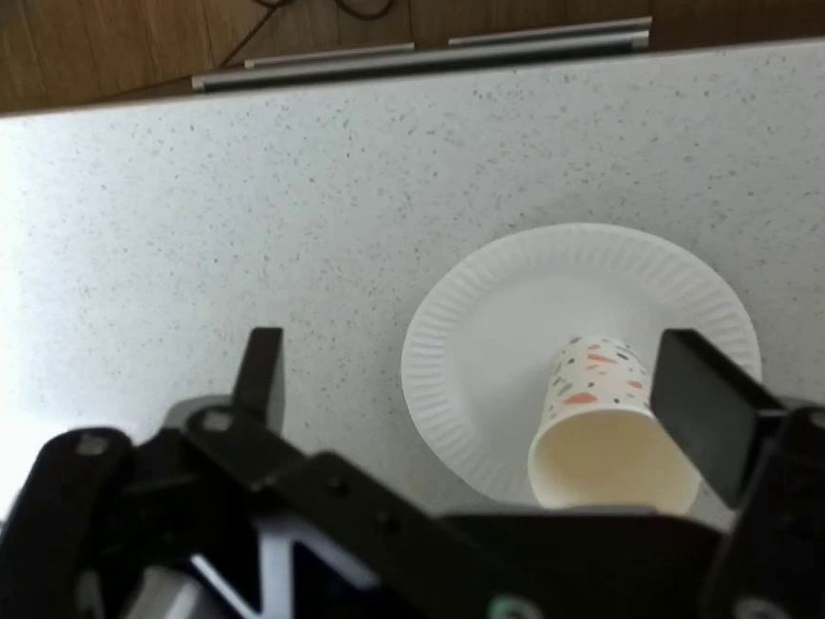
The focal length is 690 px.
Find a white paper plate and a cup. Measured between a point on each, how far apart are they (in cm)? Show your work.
White paper plate: pixel (568, 280), depth ≈ 44.2 cm
Cup: pixel (606, 458), depth ≈ 37.1 cm
Difference across the image ≈ 9.7 cm
Depth difference = 44.2 - 37.1 = 7.1 cm
Distance = sqrt(difference across the image^2 + depth difference^2) = sqrt(9.7^2 + 7.1^2) = 12.0 cm
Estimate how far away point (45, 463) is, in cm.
10.4
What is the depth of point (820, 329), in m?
0.423
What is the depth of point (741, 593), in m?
0.072
